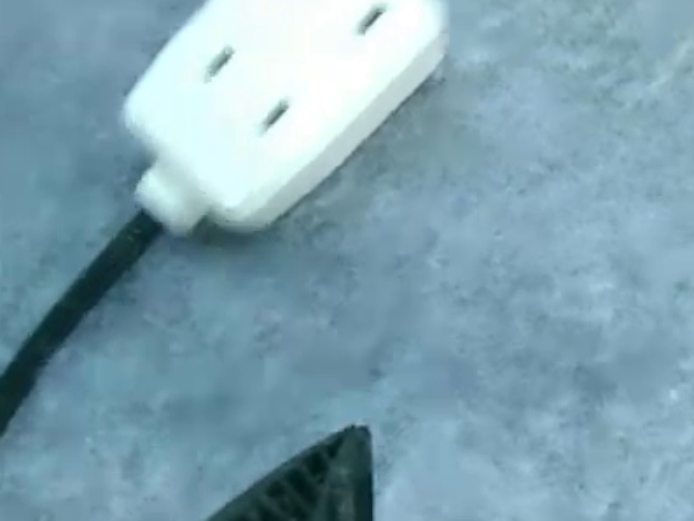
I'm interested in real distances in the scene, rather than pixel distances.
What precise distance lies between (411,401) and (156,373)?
4.6cm

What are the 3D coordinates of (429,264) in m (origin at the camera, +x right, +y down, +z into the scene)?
(0.015, 0.001, 0.141)

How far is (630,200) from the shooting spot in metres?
0.138

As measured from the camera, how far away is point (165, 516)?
5.56 inches

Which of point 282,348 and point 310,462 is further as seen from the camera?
point 282,348

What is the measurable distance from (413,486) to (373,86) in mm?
69

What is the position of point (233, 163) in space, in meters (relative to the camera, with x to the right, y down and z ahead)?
(-0.018, -0.015, 0.129)

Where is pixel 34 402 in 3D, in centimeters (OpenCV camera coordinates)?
(-5.4, 2.5, 14.5)

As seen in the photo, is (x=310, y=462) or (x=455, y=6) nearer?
(x=310, y=462)

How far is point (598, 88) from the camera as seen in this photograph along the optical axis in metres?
0.140

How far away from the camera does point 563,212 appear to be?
139 millimetres

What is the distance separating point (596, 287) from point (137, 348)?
83mm

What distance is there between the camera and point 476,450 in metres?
0.138

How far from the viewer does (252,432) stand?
14.2cm

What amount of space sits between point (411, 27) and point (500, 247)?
0.134 ft

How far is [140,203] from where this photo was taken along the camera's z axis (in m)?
0.146

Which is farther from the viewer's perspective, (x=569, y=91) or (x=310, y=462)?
(x=569, y=91)

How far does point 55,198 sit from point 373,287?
5.7 centimetres

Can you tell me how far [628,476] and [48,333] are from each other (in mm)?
105

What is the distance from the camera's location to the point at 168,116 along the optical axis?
0.428 feet

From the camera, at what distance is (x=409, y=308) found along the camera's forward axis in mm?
141
